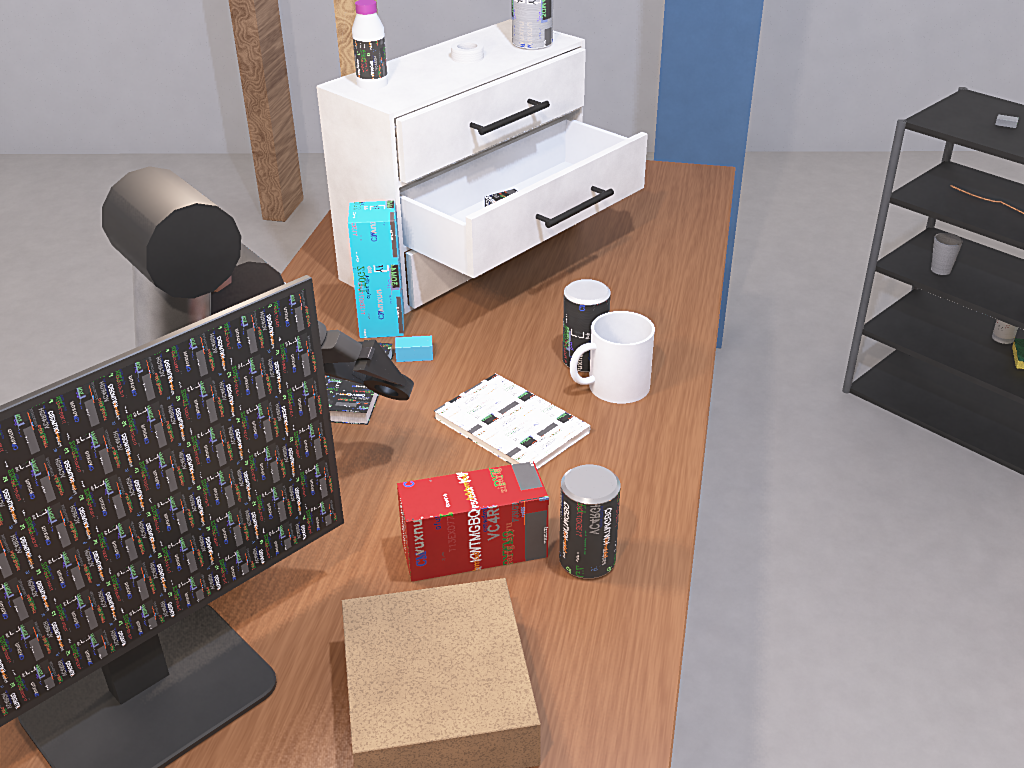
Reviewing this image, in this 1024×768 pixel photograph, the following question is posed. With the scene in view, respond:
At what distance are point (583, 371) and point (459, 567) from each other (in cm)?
43.3

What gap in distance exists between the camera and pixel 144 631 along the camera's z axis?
3.550 feet

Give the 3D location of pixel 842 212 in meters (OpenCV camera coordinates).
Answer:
(1.202, -0.624, 4.007)

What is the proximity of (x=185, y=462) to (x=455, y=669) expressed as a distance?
32.8 centimetres

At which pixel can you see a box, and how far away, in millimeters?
(376,268), 1613 millimeters

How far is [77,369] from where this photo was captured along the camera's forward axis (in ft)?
10.605

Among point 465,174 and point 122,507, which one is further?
point 465,174

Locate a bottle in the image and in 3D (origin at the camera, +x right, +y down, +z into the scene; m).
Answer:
(369,46), at (-0.205, -0.486, 1.588)

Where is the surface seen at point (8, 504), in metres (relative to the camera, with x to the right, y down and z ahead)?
(-0.418, 0.100, 0.915)

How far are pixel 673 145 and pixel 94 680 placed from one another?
2220mm

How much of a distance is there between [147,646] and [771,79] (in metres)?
3.742

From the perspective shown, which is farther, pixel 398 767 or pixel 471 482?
pixel 471 482

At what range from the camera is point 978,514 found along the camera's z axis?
2.691 meters

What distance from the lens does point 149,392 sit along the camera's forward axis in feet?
3.172

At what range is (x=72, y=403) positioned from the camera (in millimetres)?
917

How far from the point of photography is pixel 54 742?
42.50 inches

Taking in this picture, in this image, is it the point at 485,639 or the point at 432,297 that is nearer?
the point at 485,639

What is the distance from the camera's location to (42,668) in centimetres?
101.2

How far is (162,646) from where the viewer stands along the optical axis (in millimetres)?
1177
